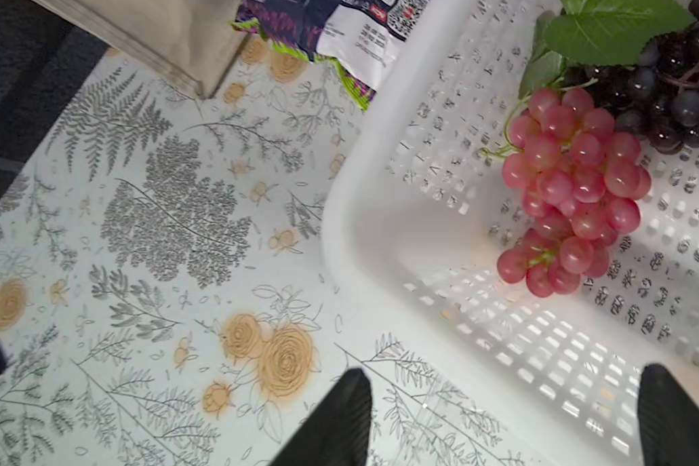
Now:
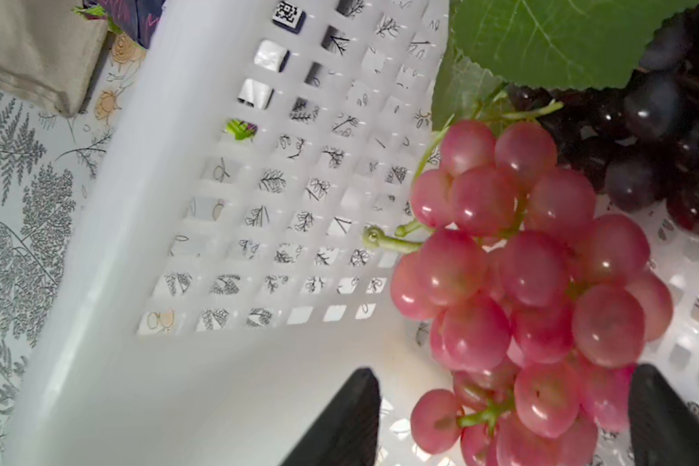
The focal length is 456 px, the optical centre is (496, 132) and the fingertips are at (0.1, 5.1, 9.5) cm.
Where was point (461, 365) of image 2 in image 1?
[551, 198]
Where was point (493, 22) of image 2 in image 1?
[565, 37]
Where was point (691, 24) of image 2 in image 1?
[661, 46]
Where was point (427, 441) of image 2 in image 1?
[508, 274]
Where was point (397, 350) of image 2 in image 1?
[479, 236]
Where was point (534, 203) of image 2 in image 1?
[584, 124]
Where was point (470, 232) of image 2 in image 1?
[553, 135]
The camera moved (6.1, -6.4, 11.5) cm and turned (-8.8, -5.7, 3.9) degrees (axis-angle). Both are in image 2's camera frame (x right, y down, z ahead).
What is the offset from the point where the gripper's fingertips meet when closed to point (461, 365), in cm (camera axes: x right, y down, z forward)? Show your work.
In image 1: (551, 198)
Lens distortion: small
With the camera's turn undone = (551, 198) rotated by (8.8, 5.7, -3.9) degrees = (599, 123)
Disparity in y = 123 - 365 = -242 px
Pixels from centre = 123 - 132 = -9 px
Depth = (focal length * move down - pixels from centre * move ahead) / disparity = (456 * (-6.4) - (-9) * 11.5) / (-242) = (-2918.4 - (-103.5)) / (-242) = -2814.9 / (-242) = 11.6 cm
Right of the camera ≈ -0.9 cm
Down from the camera ≈ 5.6 cm
Offset = (right, down, depth) - fingertips = (-0.9, 5.6, 11.6) - (0.1, 5.1, 9.5) = (-1.0, 0.5, 2.1) cm
Between the fingers? no
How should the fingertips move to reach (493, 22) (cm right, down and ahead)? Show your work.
In image 1: (565, 37)
Lens distortion: small
With the camera's turn undone = (565, 37) rotated by (8.8, 5.7, -3.9) degrees = (607, -48)
Disparity in x = 607 - 493 = 114 px
Pixels from centre = 607 - 496 = 111 px
Depth = (focal length * move right - pixels from centre * move ahead) / disparity = (456 * 6.1 - 111 * 11.5) / 114 = (2781.6 - 1276.5) / 114 = 1505.1 / 114 = 13.2 cm
Right of the camera ≈ -0.1 cm
Down from the camera ≈ -3.0 cm
Offset = (right, down, depth) - fingertips = (-0.1, -3.0, 13.2) - (0.1, 5.1, 9.5) = (-0.2, -8.1, 3.7) cm
Between the fingers? no
